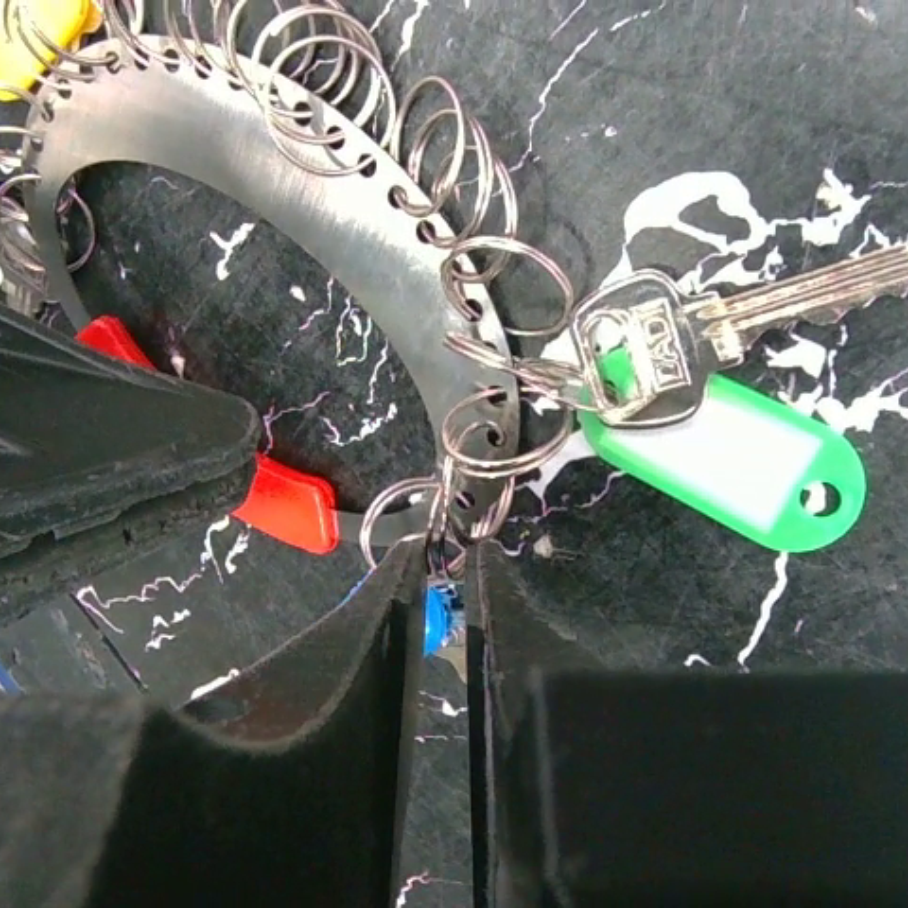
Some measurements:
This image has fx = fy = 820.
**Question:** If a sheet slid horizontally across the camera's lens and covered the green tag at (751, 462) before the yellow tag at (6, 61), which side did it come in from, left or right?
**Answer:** right

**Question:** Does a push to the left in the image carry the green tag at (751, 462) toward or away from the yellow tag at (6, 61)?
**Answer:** toward

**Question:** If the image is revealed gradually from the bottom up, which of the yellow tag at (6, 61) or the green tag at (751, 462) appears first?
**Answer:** the green tag

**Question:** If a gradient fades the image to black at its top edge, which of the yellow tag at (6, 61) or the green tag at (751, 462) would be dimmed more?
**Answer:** the yellow tag

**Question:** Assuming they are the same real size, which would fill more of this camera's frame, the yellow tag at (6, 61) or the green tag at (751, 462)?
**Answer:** the green tag

